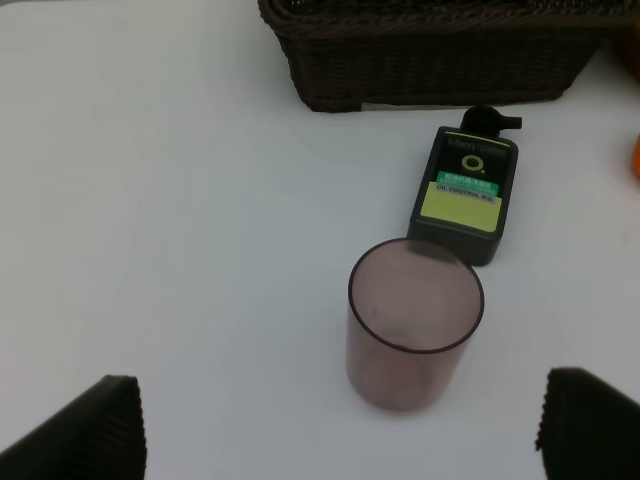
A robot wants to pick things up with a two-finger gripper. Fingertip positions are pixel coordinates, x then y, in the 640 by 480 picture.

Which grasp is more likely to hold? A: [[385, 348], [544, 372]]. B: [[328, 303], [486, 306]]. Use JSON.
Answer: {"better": "B", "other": "finger_hits_object"}

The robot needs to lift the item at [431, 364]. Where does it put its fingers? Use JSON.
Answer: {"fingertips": [[328, 294], [492, 341]]}

